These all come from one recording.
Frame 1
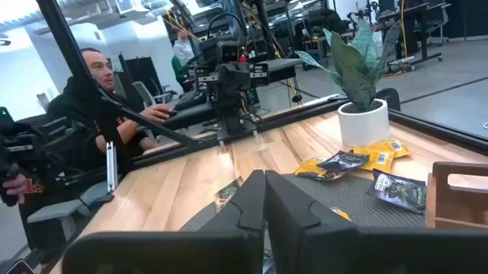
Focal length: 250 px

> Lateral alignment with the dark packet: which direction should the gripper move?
right
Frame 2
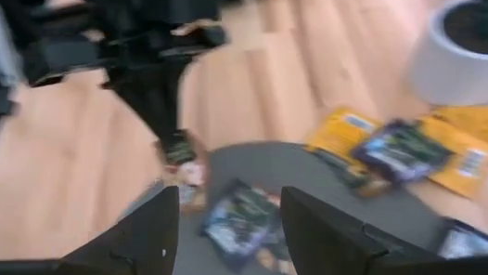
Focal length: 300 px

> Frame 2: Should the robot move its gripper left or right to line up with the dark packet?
right
